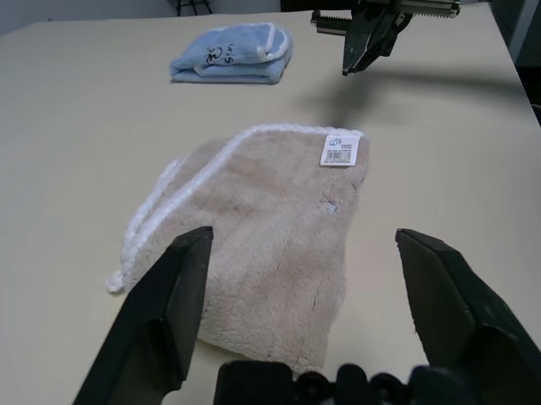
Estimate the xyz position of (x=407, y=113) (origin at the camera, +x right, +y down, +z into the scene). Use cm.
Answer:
(15.3, -10.0, 37.9)

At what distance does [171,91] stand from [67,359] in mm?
386

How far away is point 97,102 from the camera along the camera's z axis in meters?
0.498

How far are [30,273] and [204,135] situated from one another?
0.705ft

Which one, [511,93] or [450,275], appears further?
[511,93]

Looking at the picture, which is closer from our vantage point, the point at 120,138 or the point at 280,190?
the point at 280,190

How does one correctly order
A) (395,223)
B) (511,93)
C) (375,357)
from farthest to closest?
(511,93), (395,223), (375,357)

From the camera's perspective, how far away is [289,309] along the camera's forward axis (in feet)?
0.636

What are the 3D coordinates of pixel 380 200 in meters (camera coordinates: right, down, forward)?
(0.092, -0.001, 0.283)

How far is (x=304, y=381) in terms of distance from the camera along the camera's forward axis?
0.207 ft

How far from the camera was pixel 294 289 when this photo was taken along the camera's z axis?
0.201 metres

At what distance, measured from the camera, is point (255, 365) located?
65 millimetres

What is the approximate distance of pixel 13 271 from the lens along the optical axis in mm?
269

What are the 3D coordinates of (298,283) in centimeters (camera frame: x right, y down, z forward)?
(1.7, 4.9, 20.2)

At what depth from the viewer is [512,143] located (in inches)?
12.50

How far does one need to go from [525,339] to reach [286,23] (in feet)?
2.354

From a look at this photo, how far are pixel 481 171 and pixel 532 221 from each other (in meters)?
0.063

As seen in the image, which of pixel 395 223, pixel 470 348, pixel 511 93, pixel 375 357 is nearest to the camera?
pixel 470 348

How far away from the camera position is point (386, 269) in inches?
9.18

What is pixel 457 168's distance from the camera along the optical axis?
11.87 inches

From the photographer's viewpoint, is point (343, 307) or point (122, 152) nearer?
point (343, 307)

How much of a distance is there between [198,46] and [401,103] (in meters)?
0.306

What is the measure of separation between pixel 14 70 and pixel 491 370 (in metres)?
0.863
